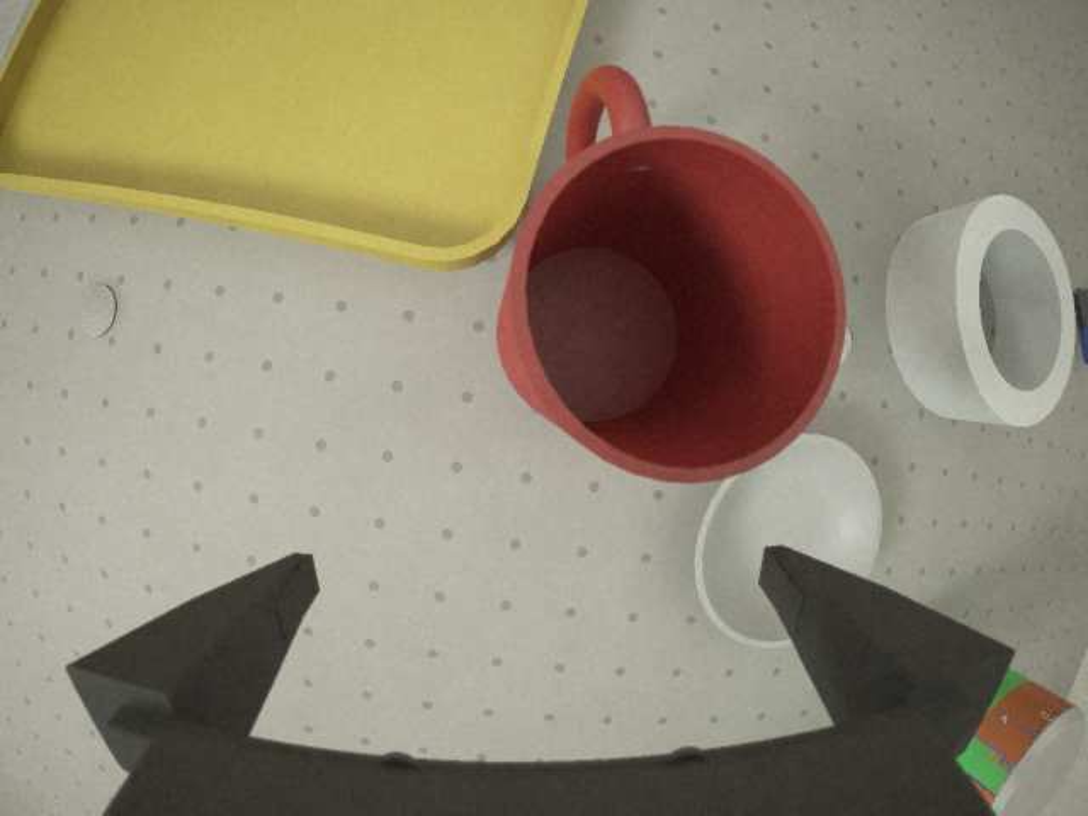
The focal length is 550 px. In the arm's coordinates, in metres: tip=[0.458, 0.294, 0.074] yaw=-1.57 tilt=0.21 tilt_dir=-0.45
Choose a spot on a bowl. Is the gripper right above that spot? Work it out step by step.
Bowl: pixel (794, 512)
Spot straight below the gripper: (515, 490)
Error right in the image ≈ 0.122 m
Error up in the image ≈ -0.016 m
Image right, in the arm's axes = (cos(yaw), sin(yaw)) = (cos(-1.57), sin(-1.57)) = (0.001, -1.000)
Image up, in the arm's axes = (-sin(yaw), cos(yaw)) = (1.000, 0.001)
Move = error right × image right + error up × image up = 0.122 × (0.001, -1.000) + (-0.016) × (1.000, 0.001) = (-0.016, -0.122) m
New position = tip + move = (0.458, 0.294) + (-0.016, -0.122) = (0.442, 0.172) m
Length of the move = √((-0.016)² + (-0.122)²) = 0.123 m
Lined up (within 0.02 m)? 0.123 ≥ 0.02, so no
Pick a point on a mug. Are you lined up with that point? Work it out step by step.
Mug: pixel (670, 296)
Spot straight below the gripper: (515, 490)
Error right in the image ≈ 0.061 m
Error up in the image ≈ 0.074 m
Image right, in the arm's axes = (cos(yaw), sin(yaw)) = (cos(-1.57), sin(-1.57)) = (0.001, -1.000)
Image up, in the arm's axes = (-sin(yaw), cos(yaw)) = (1.000, 0.001)
Move = error right × image right + error up × image up = 0.061 × (0.001, -1.000) + 0.074 × (1.000, 0.001) = (0.074, -0.061) m
New position = tip + move = (0.458, 0.294) + (0.074, -0.061) = (0.532, 0.233) m
Length of the move = √(0.074² + (-0.061)²) = 0.096 m
Lined up (within 0.02 m)? 0.096 ≥ 0.02, so no
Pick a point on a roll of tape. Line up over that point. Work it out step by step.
Roll of tape: pixel (951, 315)
Spot straight below the gripper: (515, 490)
Error right in the image ≈ 0.177 m
Error up in the image ≈ 0.070 m
Image right, in the arm's axes = (cos(yaw), sin(yaw)) = (cos(-1.57), sin(-1.57)) = (0.001, -1.000)
Image up, in the arm's axes = (-sin(yaw), cos(yaw)) = (1.000, 0.001)
Move = error right × image right + error up × image up = 0.177 × (0.001, -1.000) + 0.070 × (1.000, 0.001) = (0.070, -0.177) m
New position = tip + move = (0.458, 0.294) + (0.070, -0.177) = (0.528, 0.117) m
Length of the move = √(0.070² + (-0.177)²) = 0.190 m
Lined up before the move (within 0.02 m)? 0.190 ≥ 0.02, so no
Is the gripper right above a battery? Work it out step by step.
Battery: pixel (1082, 318)
Spot straight below the gripper: (515, 490)
Error right in the image ≈ 0.368 m
Error up in the image ≈ 0.085 m
Image right, in the arm's axes = (cos(yaw), sin(yaw)) = (cos(-1.57), sin(-1.57)) = (0.001, -1.000)
Image up, in the arm's axes = (-sin(yaw), cos(yaw)) = (1.000, 0.001)
Move = error right × image right + error up × image up = 0.368 × (0.001, -1.000) + 0.085 × (1.000, 0.001) = (0.085, -0.368) m
New position = tip + move = (0.458, 0.294) + (0.085, -0.368) = (0.543, -0.074) m
Length of the move = √(0.085² + (-0.368)²) = 0.378 m
Lined up (within 0.02 m)? 0.378 ≥ 0.02, so no
